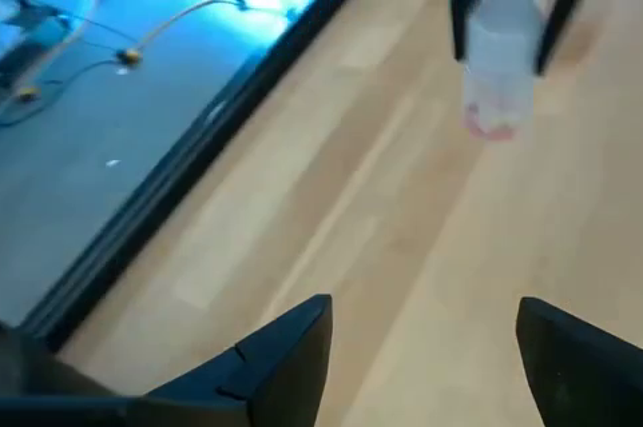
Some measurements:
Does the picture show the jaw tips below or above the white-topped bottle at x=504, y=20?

below

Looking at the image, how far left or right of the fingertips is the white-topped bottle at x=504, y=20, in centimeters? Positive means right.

+4.0

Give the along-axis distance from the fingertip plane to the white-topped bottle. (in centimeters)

11.1

